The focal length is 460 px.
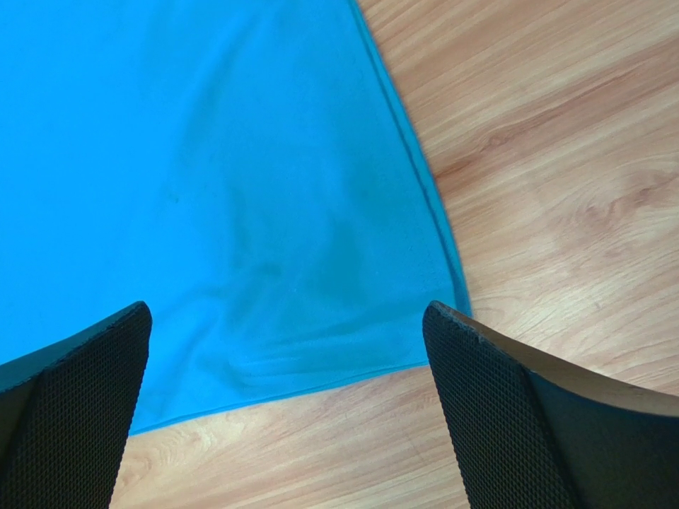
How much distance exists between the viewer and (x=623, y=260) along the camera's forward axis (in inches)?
9.24

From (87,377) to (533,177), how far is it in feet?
0.722

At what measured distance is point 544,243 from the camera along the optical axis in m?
0.242

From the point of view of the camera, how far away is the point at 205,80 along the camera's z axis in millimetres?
275

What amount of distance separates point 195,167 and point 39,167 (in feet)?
0.436

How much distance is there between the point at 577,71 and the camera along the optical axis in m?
0.230

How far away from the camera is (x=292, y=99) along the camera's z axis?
26.3cm

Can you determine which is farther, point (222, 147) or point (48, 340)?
point (48, 340)

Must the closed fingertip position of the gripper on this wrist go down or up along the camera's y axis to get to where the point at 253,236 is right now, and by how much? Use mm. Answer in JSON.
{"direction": "up", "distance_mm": 28}

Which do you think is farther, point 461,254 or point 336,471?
point 336,471

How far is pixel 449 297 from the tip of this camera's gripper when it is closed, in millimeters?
130

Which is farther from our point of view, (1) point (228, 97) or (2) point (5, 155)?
(2) point (5, 155)

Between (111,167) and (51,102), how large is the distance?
70 mm

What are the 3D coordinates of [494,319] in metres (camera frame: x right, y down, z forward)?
(0.081, 0.035, 0.252)

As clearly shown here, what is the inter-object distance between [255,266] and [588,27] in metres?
0.212

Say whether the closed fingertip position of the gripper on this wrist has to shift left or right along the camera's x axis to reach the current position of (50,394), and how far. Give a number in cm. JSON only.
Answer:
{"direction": "left", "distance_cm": 3.9}

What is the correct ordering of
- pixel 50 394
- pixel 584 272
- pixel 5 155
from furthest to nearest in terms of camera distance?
pixel 5 155 → pixel 584 272 → pixel 50 394

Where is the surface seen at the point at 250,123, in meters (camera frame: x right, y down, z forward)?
(-0.054, -0.079, 0.271)

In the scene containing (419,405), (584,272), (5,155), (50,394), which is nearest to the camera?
(50,394)

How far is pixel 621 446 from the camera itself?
64mm

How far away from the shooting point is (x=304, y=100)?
26.2 cm

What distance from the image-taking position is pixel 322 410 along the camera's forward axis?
0.281 metres

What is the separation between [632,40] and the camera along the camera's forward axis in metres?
0.223

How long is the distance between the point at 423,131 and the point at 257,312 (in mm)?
145

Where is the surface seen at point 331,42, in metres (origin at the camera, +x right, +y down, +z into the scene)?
(-0.005, -0.119, 0.254)

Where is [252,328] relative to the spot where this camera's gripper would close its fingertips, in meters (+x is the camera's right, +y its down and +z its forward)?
(-0.039, 0.030, 0.137)
